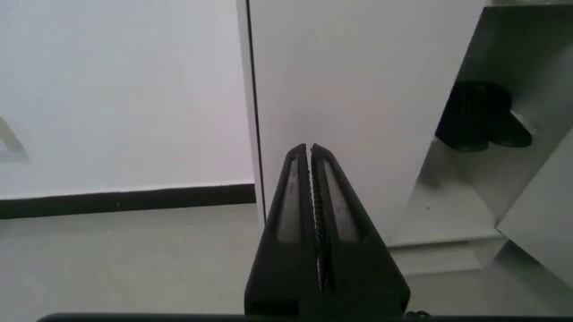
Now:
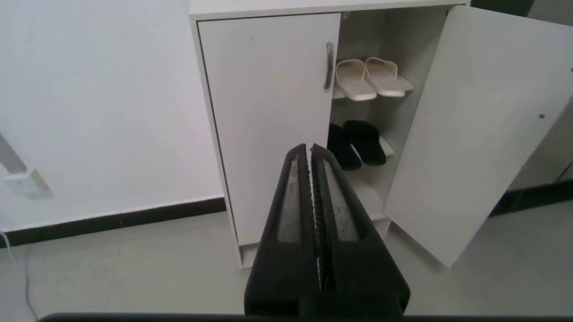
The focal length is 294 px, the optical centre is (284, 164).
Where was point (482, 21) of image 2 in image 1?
out of view
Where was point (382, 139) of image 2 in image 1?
[516, 109]
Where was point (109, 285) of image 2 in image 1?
[87, 289]
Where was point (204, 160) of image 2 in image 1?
[231, 127]
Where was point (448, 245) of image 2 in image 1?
out of view
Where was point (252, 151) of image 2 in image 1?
[315, 83]
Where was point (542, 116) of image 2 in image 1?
out of view
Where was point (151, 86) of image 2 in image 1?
out of view
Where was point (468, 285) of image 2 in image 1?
out of view
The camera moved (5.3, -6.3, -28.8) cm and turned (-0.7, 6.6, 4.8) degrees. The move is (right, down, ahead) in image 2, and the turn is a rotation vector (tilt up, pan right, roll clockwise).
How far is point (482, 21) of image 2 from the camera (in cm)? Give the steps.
In image 1: out of view, so can't triangulate
Depth by eye ≈ 48.1 cm
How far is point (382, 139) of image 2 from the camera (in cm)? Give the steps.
In image 1: (516, 109)
Lens distortion: small
Corrected for the turn = (516, 109) rotated by (0.7, -6.6, -4.8) degrees = (461, 93)
Parallax in x = 461 - 382 = 79 px
Pixels from centre = 461 - 284 = 177 px
Depth = (focal length * move right - pixels from centre * move ahead) / parallax = (294 * 5.3 - 177 * (-28.8)) / 79 = (1558.2 - (-5097.6)) / 79 = 6655.8 / 79 = 84.3 cm
